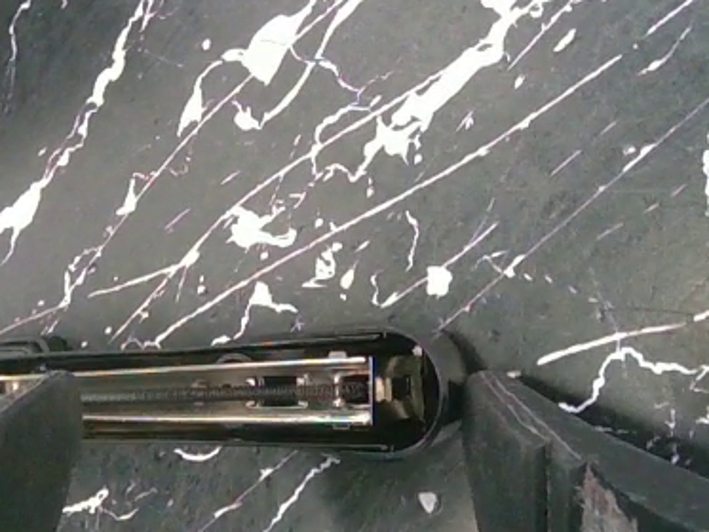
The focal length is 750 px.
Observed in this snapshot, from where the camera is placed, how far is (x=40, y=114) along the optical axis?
0.247 m

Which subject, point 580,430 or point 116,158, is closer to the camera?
point 580,430

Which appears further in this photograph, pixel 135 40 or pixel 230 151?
pixel 135 40

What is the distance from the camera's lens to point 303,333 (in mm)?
181

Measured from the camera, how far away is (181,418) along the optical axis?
0.174 m

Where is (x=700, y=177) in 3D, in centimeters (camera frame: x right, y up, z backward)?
(6.5, 1.6, -14.5)

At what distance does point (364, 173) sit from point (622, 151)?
5.9cm

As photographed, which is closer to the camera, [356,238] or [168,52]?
[356,238]

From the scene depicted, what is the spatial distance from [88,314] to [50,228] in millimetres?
34

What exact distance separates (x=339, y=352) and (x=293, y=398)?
0.047 ft

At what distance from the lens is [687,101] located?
148mm

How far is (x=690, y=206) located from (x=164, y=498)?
0.492 feet

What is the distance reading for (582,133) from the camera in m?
0.157

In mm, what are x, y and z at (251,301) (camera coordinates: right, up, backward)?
(-27, -9, -194)

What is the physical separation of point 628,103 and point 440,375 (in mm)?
66

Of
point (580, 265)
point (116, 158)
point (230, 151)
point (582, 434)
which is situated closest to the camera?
point (582, 434)

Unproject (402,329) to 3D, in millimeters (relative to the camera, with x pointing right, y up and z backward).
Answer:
(10, -14, -167)

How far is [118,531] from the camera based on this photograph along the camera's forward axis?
0.209 m

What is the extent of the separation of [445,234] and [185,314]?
7.9cm

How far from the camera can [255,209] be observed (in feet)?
0.647

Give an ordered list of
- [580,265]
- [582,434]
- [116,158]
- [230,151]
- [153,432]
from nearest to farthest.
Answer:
[582,434] < [580,265] < [153,432] < [230,151] < [116,158]

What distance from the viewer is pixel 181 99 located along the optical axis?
215mm

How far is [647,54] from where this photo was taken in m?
0.153
